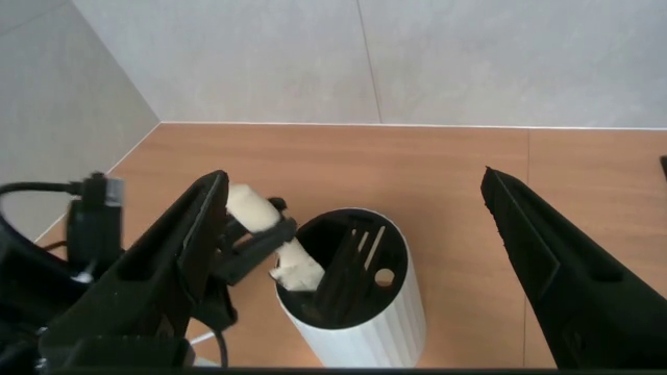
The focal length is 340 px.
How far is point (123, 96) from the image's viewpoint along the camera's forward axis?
38.80 inches

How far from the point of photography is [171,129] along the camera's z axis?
1.124 meters

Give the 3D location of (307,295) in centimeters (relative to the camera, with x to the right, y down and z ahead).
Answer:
(-2.5, 11.4, 36.2)

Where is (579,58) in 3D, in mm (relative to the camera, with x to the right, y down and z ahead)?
(406, -212, 546)

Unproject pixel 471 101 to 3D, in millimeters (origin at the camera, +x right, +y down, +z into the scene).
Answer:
(280, -174, 673)

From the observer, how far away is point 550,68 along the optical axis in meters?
0.573

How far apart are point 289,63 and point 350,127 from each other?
210 millimetres

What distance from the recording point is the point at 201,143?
103.0 cm

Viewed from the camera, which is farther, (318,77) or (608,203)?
(318,77)

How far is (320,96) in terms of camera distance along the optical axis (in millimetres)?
805

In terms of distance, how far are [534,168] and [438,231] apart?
0.230 metres

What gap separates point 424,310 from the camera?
50.3cm

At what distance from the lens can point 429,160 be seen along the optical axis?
2.377 ft

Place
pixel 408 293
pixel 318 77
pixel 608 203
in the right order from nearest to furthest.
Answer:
pixel 408 293 < pixel 608 203 < pixel 318 77

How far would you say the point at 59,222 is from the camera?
84.3cm

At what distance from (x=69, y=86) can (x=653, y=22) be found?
1.201 m

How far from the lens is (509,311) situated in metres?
0.470

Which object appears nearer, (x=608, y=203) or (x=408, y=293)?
(x=408, y=293)

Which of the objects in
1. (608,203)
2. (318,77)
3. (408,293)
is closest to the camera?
(408,293)

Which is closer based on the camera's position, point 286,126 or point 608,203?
point 608,203

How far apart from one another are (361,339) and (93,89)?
984 mm

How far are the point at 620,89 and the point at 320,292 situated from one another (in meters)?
0.602

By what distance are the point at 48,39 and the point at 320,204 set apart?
2.552ft
